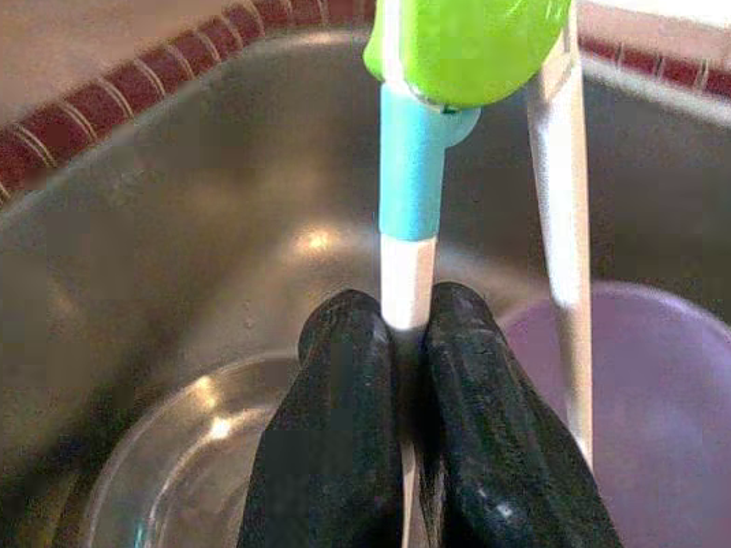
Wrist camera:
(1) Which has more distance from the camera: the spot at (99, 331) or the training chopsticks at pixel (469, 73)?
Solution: That's the spot at (99, 331).
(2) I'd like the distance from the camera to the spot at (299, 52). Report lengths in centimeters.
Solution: The camera is 26.7 centimetres from the spot at (299, 52).
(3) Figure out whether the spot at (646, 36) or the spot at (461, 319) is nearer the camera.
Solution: The spot at (461, 319) is nearer the lens.
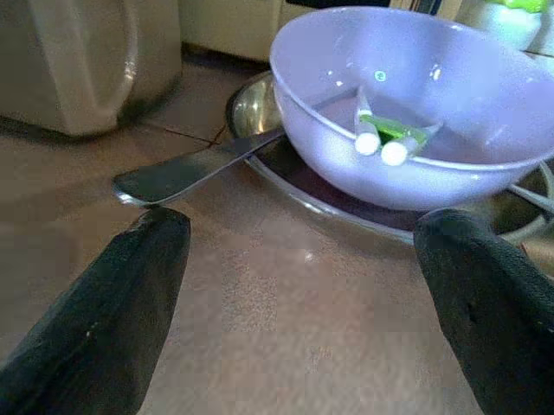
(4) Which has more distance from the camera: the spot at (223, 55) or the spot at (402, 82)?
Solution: That's the spot at (223, 55).
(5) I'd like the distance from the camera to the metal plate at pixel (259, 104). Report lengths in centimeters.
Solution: The camera is 22.5 centimetres from the metal plate at pixel (259, 104).
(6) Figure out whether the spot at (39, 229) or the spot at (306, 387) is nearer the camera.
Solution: The spot at (306, 387) is nearer the lens.
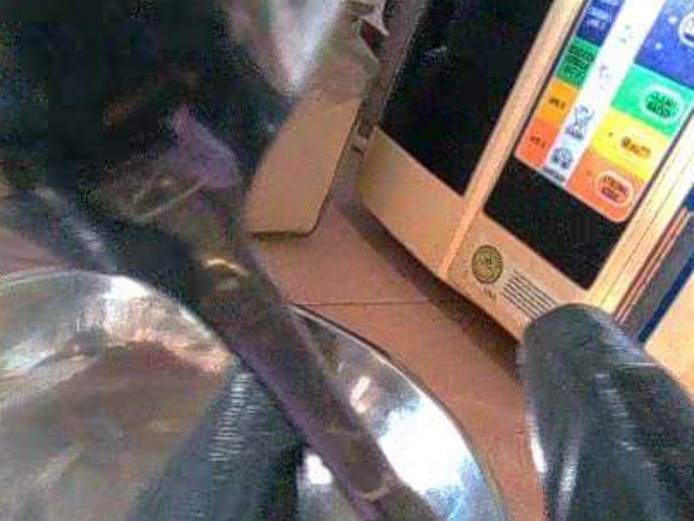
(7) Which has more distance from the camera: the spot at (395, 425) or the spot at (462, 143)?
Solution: That's the spot at (462, 143).
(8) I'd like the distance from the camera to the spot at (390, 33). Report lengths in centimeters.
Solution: The camera is 38.9 centimetres from the spot at (390, 33).
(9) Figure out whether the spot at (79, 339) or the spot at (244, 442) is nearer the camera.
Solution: The spot at (244, 442) is nearer the lens.
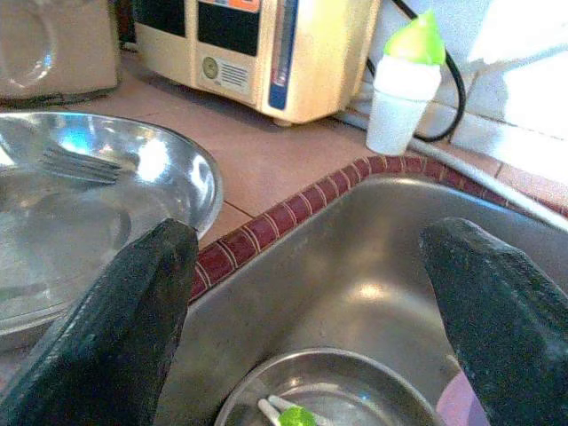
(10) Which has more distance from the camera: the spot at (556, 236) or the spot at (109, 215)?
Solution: That's the spot at (556, 236).
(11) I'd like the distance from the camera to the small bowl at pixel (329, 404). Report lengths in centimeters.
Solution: The camera is 26.3 centimetres from the small bowl at pixel (329, 404).
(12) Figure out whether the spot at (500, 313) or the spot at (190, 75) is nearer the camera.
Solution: The spot at (500, 313) is nearer the lens.
